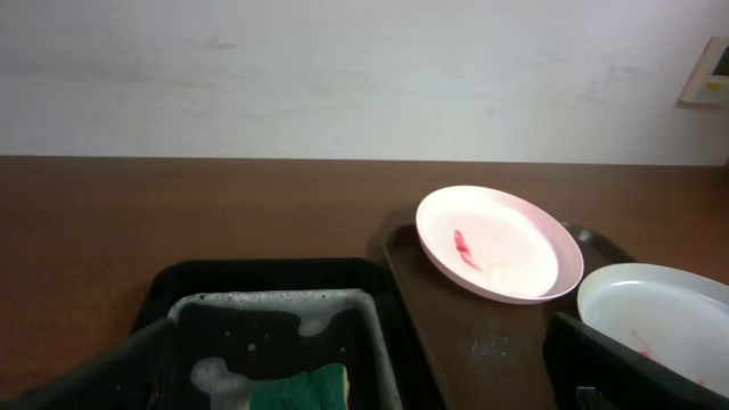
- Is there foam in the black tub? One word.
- Yes
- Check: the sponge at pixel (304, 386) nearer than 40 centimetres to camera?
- Yes.
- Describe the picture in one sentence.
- A black tub with suds and a sponge sits on a brown wooden surface beside a dark tray with two plates that have reddish marks, in front of a pale wall.
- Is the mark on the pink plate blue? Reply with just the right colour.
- Red
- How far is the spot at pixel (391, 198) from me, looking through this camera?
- 53.9 centimetres from the camera.
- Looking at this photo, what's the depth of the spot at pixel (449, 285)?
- It's 38.2 centimetres away.
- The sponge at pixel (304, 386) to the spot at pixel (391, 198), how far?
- 33.4 centimetres
